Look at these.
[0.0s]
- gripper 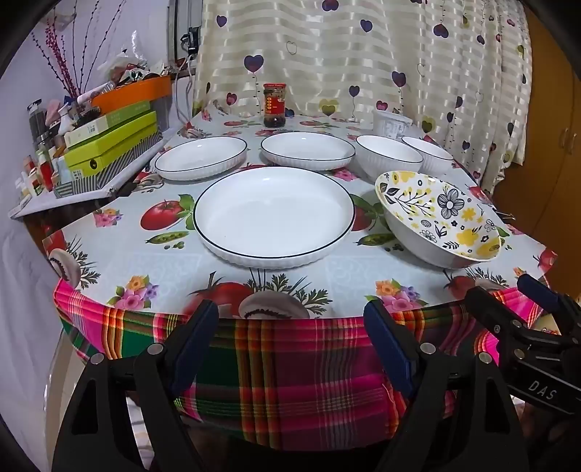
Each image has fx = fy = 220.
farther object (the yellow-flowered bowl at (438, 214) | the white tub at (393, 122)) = white tub
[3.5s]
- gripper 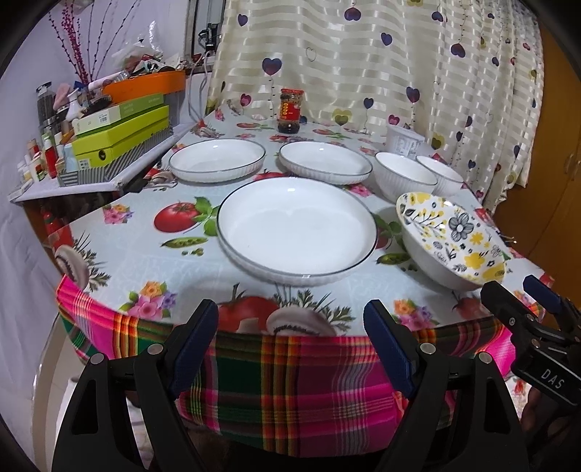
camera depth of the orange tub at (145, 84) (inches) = 17.0
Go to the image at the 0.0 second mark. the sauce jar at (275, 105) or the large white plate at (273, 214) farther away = sauce jar
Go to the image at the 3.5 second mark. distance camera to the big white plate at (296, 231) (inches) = 10.2
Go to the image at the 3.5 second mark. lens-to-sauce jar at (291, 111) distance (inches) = 21.4
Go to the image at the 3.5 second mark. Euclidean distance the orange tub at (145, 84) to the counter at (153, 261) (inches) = 24.1
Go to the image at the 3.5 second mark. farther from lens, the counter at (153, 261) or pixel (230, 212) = pixel (230, 212)
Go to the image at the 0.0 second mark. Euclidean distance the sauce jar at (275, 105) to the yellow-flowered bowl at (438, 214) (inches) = 19.9
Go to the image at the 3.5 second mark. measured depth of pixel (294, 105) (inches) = 21.1
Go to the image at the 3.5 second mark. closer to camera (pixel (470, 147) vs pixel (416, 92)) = pixel (416, 92)
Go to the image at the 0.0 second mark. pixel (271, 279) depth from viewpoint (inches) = 7.9
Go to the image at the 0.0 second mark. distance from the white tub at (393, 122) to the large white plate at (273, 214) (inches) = 17.5
